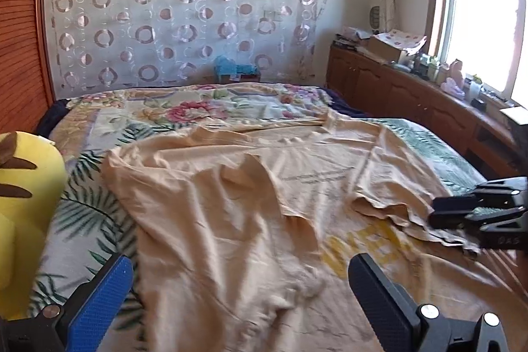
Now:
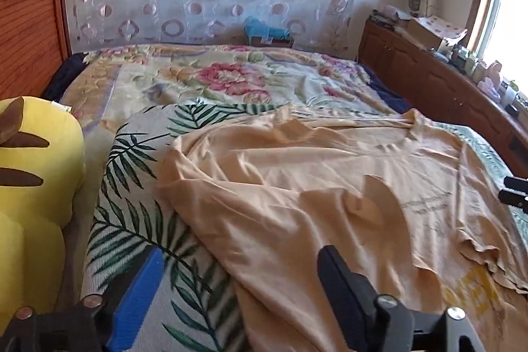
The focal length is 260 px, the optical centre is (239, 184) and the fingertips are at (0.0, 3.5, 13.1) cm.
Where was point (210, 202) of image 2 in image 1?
[127, 178]
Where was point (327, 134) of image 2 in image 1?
[230, 135]
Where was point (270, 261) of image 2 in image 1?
[159, 209]
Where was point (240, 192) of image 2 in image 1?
[146, 171]
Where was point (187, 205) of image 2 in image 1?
[114, 182]
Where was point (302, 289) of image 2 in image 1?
[176, 224]
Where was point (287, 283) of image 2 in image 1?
[167, 221]
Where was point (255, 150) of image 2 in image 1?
[167, 150]
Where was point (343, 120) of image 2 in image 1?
[251, 125]
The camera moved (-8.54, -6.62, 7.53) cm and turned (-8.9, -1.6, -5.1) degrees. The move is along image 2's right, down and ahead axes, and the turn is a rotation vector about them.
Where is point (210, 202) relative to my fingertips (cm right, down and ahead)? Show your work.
In image 1: (127, 178)
Lens distortion: too large to triangulate
Depth ≈ 17.0 cm
Right of the camera = (x − centre x) × depth / focal length = (210 − 239) × 17.0 / 260 = -1.9 cm
Down from the camera = (y − centre y) × depth / focal length = (202 − 184) × 17.0 / 260 = 1.2 cm
From the fingertips = (right, down, depth) − fingertips = (-1.9, 1.2, 17.0) − (0.0, 3.5, 13.1) = (-1.9, -2.3, 3.9) cm
Between the fingers? no
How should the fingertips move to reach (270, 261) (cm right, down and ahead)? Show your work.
In image 1: (159, 209)
Lens distortion: small
Without the rotation = (159, 209) rotated by (8.9, 1.6, 5.1) degrees = (167, 162)
Shift in x = 167 − 270 = -103 px
Pixels from centre = 167 − 239 = -72 px
Depth = (focal length × move right − pixels from centre × move ahead) / shift = (260 × (-8.54) − (-72) × 7.53) / (-103) = (-2220.4 − (-542.16)) / (-103) = -1678.24 / (-103) = 16.3 cm
Right of the camera ≈ 2.0 cm
Down from the camera ≈ 5.0 cm
From the fingertips = (right, down, depth) − fingertips = (2.0, 5.0, 16.3) − (0.0, 3.5, 13.1) = (2.0, 1.5, 3.2) cm
Between the fingers? no
